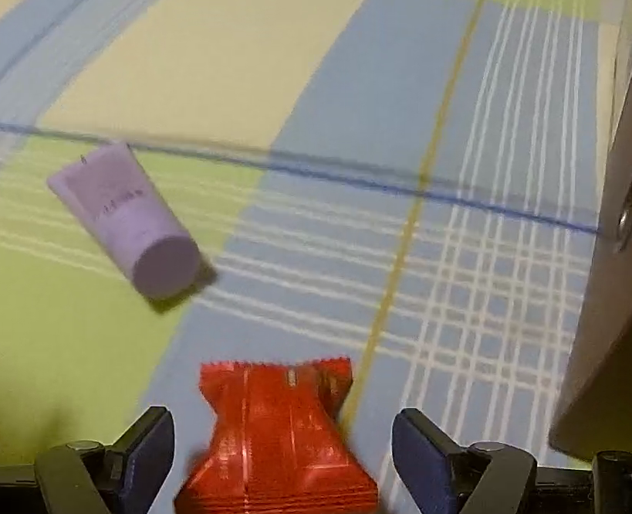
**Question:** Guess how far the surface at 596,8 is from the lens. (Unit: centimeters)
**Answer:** It's about 32.2 cm away.

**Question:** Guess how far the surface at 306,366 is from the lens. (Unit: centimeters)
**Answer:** It's about 14.8 cm away.

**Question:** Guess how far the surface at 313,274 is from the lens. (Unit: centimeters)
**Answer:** It's about 21.9 cm away.

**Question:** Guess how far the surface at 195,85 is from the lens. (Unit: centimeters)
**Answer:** It's about 30.1 cm away.

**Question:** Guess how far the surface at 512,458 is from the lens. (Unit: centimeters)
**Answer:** It's about 9.3 cm away.

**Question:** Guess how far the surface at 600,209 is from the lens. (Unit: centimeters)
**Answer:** It's about 22.6 cm away.

